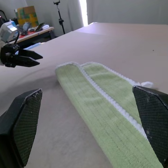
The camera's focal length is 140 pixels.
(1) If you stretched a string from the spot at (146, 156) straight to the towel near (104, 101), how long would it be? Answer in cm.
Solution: 12.5 cm
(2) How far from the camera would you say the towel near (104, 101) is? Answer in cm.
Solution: 28.1 cm
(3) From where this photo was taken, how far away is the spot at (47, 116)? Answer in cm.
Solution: 28.5 cm
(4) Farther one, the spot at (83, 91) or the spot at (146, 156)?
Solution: the spot at (83, 91)
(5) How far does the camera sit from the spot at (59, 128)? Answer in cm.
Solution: 25.1 cm
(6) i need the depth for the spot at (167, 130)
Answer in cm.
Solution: 6.8 cm
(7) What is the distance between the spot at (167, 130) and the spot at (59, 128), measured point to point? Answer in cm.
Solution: 21.1 cm
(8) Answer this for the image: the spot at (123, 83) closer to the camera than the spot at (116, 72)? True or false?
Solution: true
